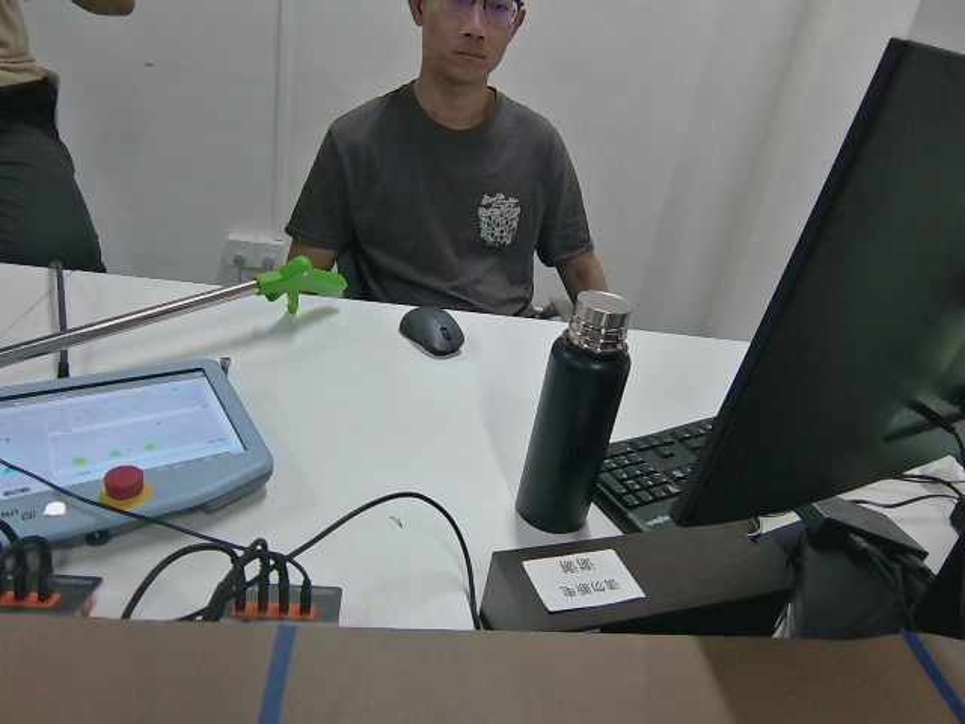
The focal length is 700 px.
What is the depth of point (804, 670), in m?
0.43
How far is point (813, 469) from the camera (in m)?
0.51
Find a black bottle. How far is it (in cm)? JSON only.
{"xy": [588, 368], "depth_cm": 57.8}
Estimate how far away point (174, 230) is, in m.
2.16
